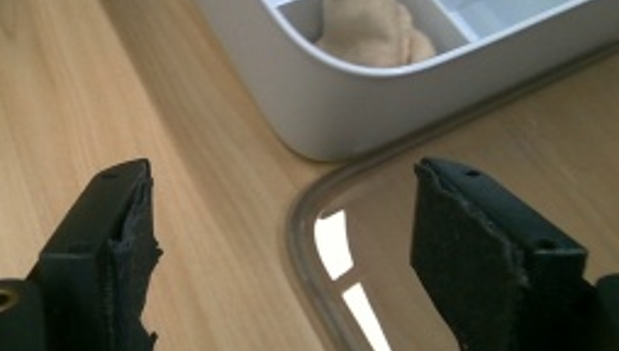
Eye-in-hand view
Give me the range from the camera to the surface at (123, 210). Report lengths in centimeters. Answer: 7.8 cm
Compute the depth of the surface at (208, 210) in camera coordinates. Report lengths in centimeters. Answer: 23.2 cm
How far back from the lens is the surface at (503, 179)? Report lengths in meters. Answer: 0.263 m
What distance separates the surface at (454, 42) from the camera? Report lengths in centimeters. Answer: 22.9 cm
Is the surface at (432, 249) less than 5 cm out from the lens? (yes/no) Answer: no
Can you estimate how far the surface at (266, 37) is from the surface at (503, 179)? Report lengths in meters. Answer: 0.135 m
